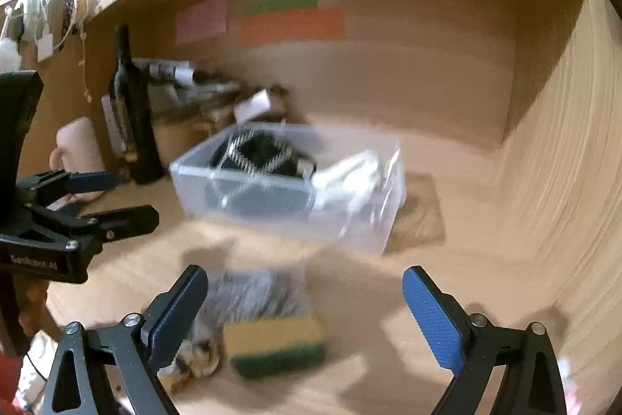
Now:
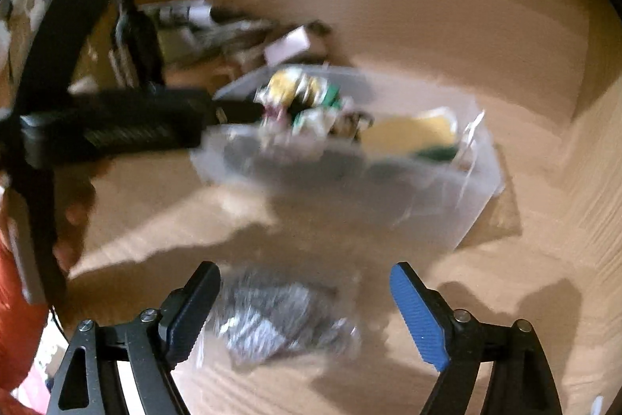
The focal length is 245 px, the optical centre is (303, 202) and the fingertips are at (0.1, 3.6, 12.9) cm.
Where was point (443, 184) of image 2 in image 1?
[371, 208]
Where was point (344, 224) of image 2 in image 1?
[296, 244]
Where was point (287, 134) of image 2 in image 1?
[251, 176]
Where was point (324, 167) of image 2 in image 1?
[280, 200]
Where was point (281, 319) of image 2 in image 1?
[249, 315]
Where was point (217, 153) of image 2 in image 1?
[199, 191]
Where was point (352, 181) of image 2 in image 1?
[302, 210]
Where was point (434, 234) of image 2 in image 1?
[366, 246]
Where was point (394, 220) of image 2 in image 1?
[334, 237]
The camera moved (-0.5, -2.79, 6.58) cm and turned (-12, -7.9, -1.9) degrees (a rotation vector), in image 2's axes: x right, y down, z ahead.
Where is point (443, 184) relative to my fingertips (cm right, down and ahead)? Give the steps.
Match in image 1: (371, 208)
Lens distortion: too large to triangulate
Depth ≈ 12.4 cm
Right of the camera ≈ 8.0 cm
Down from the camera ≈ -1.0 cm
From the fingertips = (right, down, depth) - fingertips = (8.0, -1.0, 12.4) - (0.1, 3.6, 12.9) = (7.9, -4.6, -0.5) cm
Between the fingers? no
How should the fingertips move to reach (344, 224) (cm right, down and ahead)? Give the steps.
Match in image 1: (296, 244)
Lens distortion: small
Corrected for the turn = (296, 244) rotated by (12, 7.9, 1.9) degrees = (329, 193)
Parallax in y = 193 - 224 = -31 px
Pixels from centre = 193 - 202 = -9 px
Depth = (focal length · move down - pixels from centre · move ahead) / parallax = (245 · (-2.79) - (-9) · 6.58) / (-31) = (-683.55 - (-59.22)) / (-31) = -624.33 / (-31) = 20.1 cm
Right of the camera = (x - centre x) · depth / focal length = (344 - 303) · 20.1 / 245 = 3.4 cm
Down from the camera = (y - centre y) · depth / focal length = (224 - 202) · 20.1 / 245 = 1.8 cm
From the fingertips = (right, down, depth) - fingertips = (3.4, 1.8, 20.1) - (0.1, 3.6, 12.9) = (3.3, -1.8, 7.2) cm
Between the fingers? no
